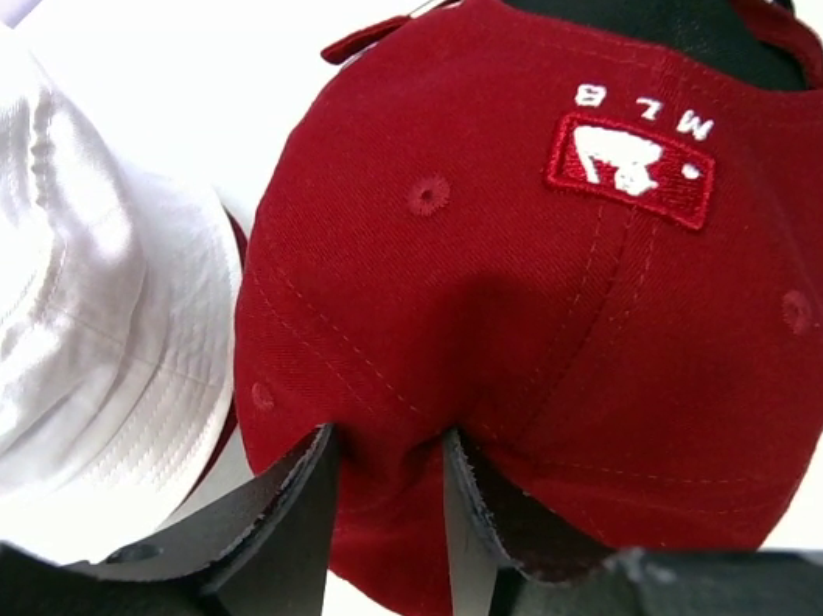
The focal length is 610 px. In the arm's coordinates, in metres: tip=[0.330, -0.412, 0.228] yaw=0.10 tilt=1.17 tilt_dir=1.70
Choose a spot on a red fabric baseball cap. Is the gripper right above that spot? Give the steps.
Red fabric baseball cap: at (571, 315)
Spot straight below the gripper: (393, 438)
Offset right in the picture: about 0.038 m
Offset up in the picture: about 0.017 m
Picture right, in the arm's axes = (cos(yaw), sin(yaw)) = (cos(0.10), sin(0.10)) = (0.995, 0.100)
Picture up, in the arm's axes = (-sin(yaw), cos(yaw)) = (-0.100, 0.995)
Move = offset right * picture right + offset up * picture up = 0.038 * (0.995, 0.100) + 0.017 * (-0.100, 0.995) = (0.036, 0.021) m
New position = tip + move = (0.330, -0.412) + (0.036, 0.021) = (0.366, -0.391) m
Distance to move = sqrt(0.036^2 + 0.021^2) = 0.042 m
Lined up (within 0.02 m)? 0.042 >= 0.02, so no
